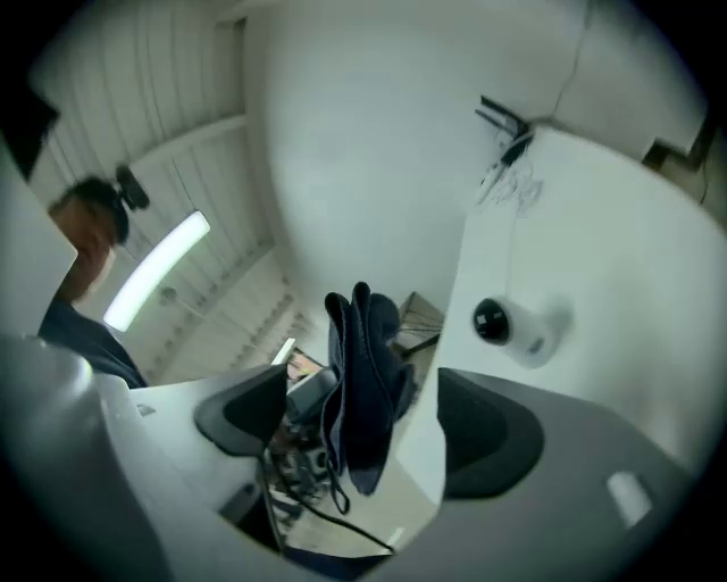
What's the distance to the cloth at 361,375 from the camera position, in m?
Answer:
Somewhere near 0.074 m.
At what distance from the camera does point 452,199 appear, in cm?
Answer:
The depth is 89.0 cm.
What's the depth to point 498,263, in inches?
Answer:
About 14.7 in from the camera.
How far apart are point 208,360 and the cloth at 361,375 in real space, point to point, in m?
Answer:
Around 3.582 m.
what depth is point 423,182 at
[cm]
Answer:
It's 90.4 cm away.
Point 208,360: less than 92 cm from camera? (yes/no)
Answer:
no
